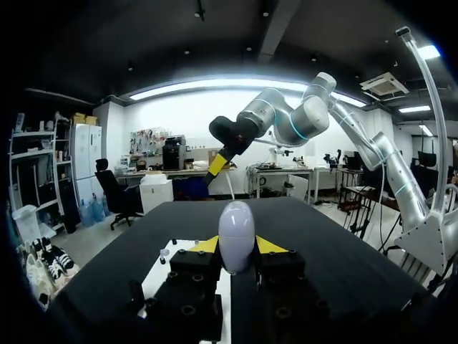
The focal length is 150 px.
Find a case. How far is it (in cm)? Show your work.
Pixel: (236, 232)
Edge pixels: (218, 237), (255, 237)
Span in pixels = 255 - 218 = 37 px
Real span ≈ 2.5 cm
Depth = focal length * real span / span in pixels = 150 * 2.5 / 37 = 10.1 cm
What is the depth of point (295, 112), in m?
0.371
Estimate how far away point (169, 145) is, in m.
2.534
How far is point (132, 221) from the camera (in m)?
1.985
